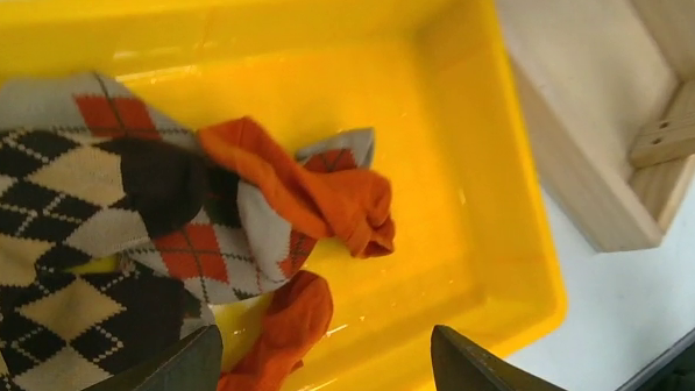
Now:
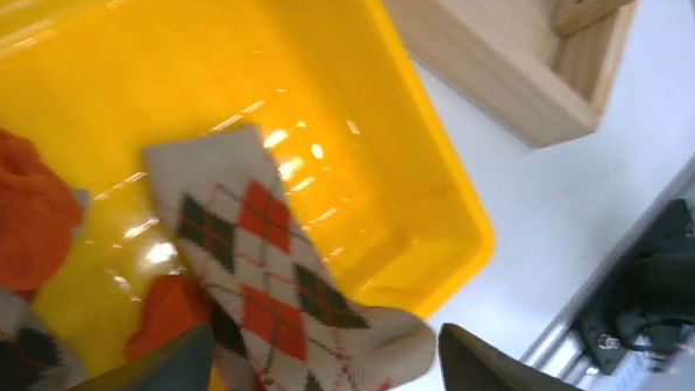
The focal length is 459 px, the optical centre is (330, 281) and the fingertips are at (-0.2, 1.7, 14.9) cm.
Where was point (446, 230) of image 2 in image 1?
[522, 293]
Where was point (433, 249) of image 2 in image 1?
[504, 309]
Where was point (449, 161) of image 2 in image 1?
[543, 233]
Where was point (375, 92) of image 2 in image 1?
[491, 167]
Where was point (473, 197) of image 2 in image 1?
[555, 266]
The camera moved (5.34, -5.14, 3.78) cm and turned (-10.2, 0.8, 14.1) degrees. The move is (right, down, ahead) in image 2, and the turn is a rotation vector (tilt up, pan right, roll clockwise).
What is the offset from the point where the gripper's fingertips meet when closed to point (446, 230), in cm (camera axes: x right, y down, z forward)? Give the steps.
Same point in image 1: (522, 293)
Lens distortion: small
Without the rotation = (522, 293) rotated by (10.2, -0.8, -14.1) degrees = (505, 164)
Parallax in y = 164 − 230 = -66 px
Pixels from centre = 164 − 281 = -117 px
Depth = (focal length × move down − pixels from centre × move ahead) / parallax = (459 × (-5.14) − (-117) × 3.78) / (-66) = (-2359.26 − (-442.26)) / (-66) = -1917 / (-66) = 29.0 cm
Right of the camera = (x − centre x) × depth / focal length = (446 − 330) × 29.0 / 459 = 7.3 cm
Down from the camera = (y − centre y) × depth / focal length = (230 − 281) × 29.0 / 459 = -3.2 cm
Offset = (right, down, depth) − fingertips = (7.3, -3.2, 29.0) − (-0.2, 1.7, 14.9) = (7.5, -4.9, 14.1) cm
Between the fingers? no
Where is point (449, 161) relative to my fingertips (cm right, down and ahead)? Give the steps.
Same point in image 1: (543, 233)
Lens distortion: small
Without the rotation = (543, 233) rotated by (10.2, -0.8, -14.1) degrees = (516, 97)
Parallax in x = 516 − 449 = 67 px
Pixels from centre = 516 − 330 = 186 px
Depth = (focal length × move right − pixels from centre × move ahead) / parallax = (459 × 5.34 − 186 × 3.78) / 67 = (2451.06 − 703.08) / 67 = 1747.98 / 67 = 26.1 cm
Right of the camera = (x − centre x) × depth / focal length = (449 − 330) × 26.1 / 459 = 6.8 cm
Down from the camera = (y − centre y) × depth / focal length = (161 − 281) × 26.1 / 459 = -6.8 cm
Offset = (right, down, depth) − fingertips = (6.8, -6.8, 26.1) − (-0.2, 1.7, 14.9) = (7.0, -8.5, 11.2) cm
Between the fingers? no
